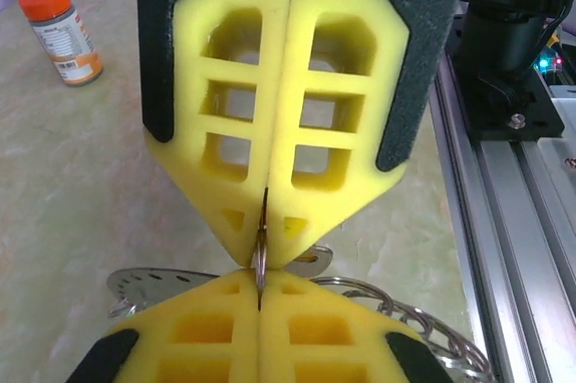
how far till the fingertips are even with the orange-capped bottle
367 mm
Does the orange-capped bottle appear on the left or right relative to the tool tip?
left
